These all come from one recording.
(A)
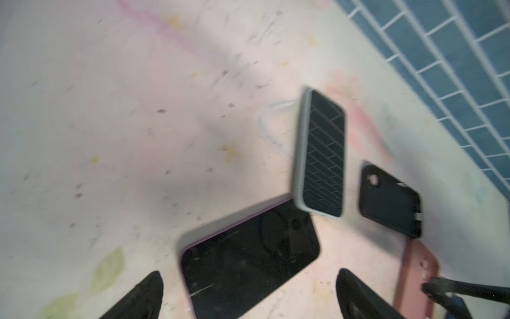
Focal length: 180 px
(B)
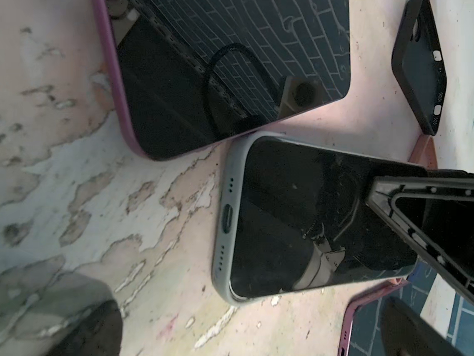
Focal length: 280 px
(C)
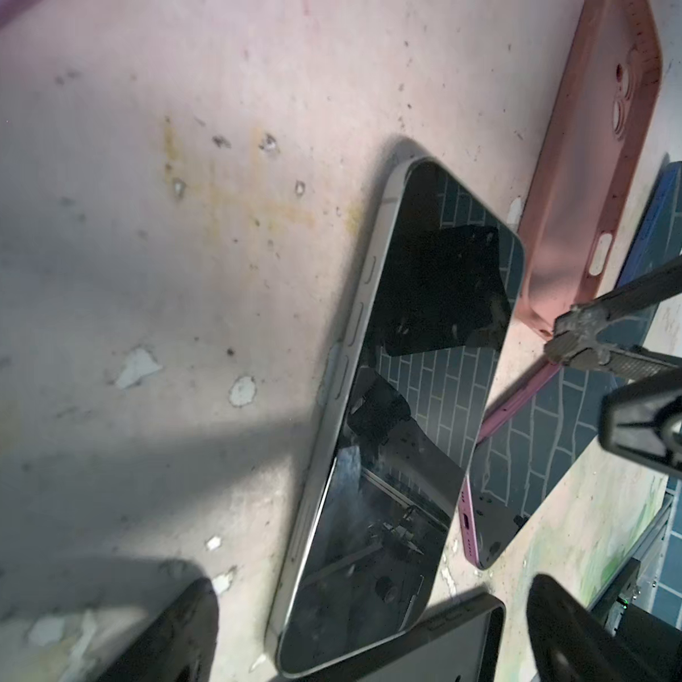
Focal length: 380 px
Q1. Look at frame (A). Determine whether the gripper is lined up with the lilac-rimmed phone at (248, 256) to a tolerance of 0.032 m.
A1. No.

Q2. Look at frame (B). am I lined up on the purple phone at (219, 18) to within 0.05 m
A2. No.

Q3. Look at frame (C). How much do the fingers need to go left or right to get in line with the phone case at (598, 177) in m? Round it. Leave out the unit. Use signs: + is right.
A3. 0.12

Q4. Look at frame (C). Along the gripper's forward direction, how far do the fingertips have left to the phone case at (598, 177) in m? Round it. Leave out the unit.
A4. 0.16

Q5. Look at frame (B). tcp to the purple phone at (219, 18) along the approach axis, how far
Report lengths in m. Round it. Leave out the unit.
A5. 0.05

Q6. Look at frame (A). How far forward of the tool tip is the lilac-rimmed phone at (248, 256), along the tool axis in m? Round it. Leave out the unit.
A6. 0.06

